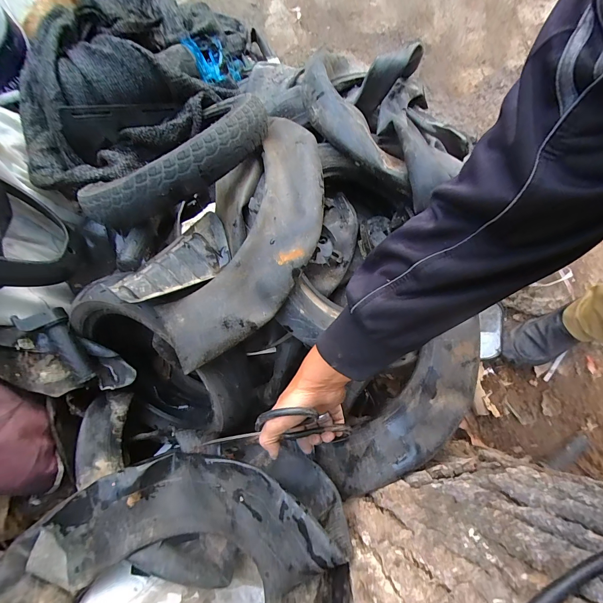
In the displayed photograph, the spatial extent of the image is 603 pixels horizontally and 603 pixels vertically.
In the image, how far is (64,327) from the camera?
52.4 centimetres

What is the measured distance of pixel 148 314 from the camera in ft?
1.453

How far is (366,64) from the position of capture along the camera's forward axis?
932 mm

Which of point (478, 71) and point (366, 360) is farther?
point (478, 71)

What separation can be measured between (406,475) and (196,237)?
0.491 meters

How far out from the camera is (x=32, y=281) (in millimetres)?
489

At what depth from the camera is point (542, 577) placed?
22.7 cm

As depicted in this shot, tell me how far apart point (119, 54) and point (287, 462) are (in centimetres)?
75.8

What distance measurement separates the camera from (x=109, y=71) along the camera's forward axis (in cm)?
56.3

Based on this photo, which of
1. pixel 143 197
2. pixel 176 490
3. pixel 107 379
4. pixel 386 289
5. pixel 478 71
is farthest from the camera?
pixel 478 71

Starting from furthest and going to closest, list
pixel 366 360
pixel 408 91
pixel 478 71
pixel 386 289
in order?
pixel 478 71, pixel 408 91, pixel 366 360, pixel 386 289

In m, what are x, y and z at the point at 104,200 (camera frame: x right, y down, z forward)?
(-0.274, -0.141, 0.439)

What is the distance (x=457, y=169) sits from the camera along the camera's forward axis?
0.584 meters

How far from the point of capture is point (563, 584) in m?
0.202

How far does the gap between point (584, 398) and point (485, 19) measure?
1140 mm

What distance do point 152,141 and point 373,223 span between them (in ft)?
1.474

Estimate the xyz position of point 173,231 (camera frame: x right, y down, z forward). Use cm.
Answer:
(-21.4, -11.7, 53.0)

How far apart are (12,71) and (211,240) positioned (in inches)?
27.77

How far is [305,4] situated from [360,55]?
0.914ft

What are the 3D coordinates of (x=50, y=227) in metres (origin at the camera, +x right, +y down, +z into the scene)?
(-0.470, -0.138, 0.593)

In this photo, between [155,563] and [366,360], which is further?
[155,563]

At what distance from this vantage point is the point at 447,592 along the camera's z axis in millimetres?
264

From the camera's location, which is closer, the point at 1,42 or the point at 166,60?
the point at 166,60
